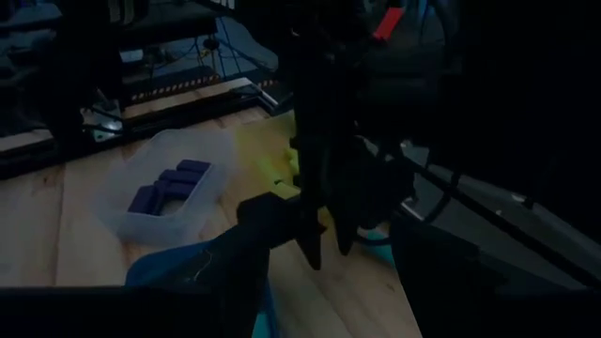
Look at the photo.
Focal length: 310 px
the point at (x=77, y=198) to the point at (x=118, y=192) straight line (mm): 115
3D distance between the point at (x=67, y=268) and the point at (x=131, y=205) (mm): 101
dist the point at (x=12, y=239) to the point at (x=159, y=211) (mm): 193
